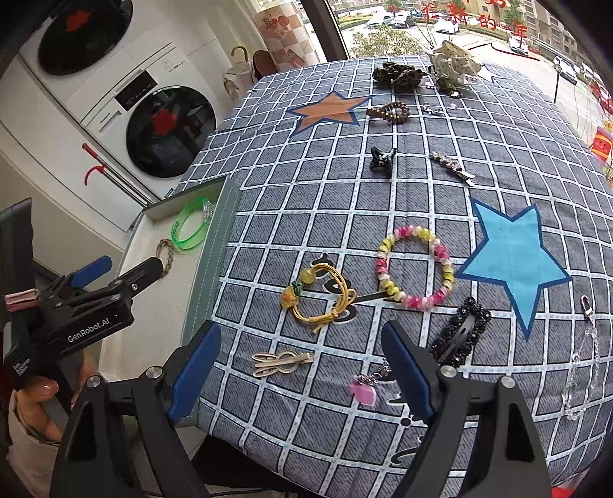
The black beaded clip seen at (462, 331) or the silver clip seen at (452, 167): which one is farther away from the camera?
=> The silver clip.
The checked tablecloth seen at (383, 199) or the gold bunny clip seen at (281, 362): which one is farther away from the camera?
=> The checked tablecloth.
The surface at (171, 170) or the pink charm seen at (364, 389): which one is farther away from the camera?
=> The surface at (171, 170).
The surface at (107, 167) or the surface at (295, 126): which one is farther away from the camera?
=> The surface at (107, 167).
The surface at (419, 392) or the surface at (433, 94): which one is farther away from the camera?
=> The surface at (433, 94).
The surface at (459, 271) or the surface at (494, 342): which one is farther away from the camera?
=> The surface at (459, 271).
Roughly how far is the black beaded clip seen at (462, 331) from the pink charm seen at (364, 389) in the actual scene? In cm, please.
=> 8.3 cm.
